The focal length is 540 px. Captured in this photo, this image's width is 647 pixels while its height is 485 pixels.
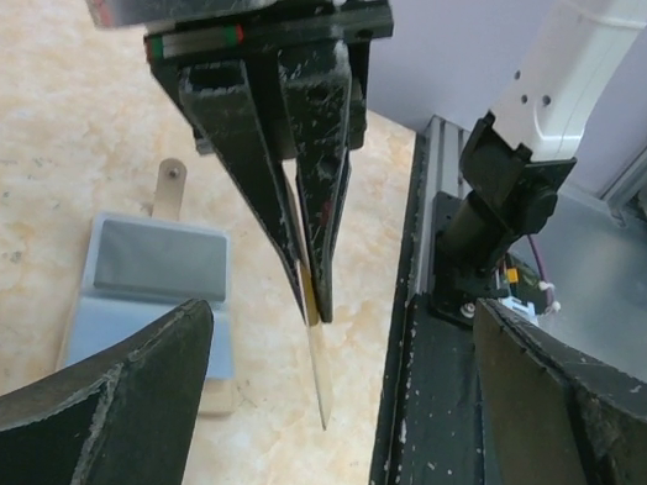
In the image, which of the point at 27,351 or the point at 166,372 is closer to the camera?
the point at 166,372

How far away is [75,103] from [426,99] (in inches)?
18.96

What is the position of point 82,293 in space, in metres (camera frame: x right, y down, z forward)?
(-0.153, 0.032, 0.343)

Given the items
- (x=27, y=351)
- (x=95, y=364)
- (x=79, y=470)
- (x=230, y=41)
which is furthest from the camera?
(x=27, y=351)

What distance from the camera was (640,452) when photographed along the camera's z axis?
2.55 inches

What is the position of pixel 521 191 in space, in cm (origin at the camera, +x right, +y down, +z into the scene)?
(16.5, -4.2, 43.9)

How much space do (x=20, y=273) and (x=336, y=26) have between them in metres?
0.284

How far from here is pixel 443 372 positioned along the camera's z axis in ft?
1.380

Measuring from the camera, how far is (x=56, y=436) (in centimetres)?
7.0

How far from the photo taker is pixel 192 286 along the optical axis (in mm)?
369

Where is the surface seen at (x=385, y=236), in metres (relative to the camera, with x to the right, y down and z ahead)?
(0.062, -0.006, 0.528)

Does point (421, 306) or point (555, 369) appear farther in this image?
point (421, 306)

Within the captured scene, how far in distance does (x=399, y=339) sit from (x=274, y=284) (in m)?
0.111

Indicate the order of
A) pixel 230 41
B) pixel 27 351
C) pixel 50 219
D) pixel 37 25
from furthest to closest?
pixel 37 25 → pixel 50 219 → pixel 27 351 → pixel 230 41

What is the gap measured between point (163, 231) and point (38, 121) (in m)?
0.177

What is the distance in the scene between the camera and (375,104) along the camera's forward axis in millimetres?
799

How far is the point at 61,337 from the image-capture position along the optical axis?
0.327 m

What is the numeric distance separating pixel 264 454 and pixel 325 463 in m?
0.039

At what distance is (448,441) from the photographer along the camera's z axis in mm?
374

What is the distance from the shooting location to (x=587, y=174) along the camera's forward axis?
30.79 inches

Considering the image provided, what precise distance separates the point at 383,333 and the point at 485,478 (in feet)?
0.423

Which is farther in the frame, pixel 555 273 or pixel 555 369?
pixel 555 273

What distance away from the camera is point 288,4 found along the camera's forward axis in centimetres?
16.2
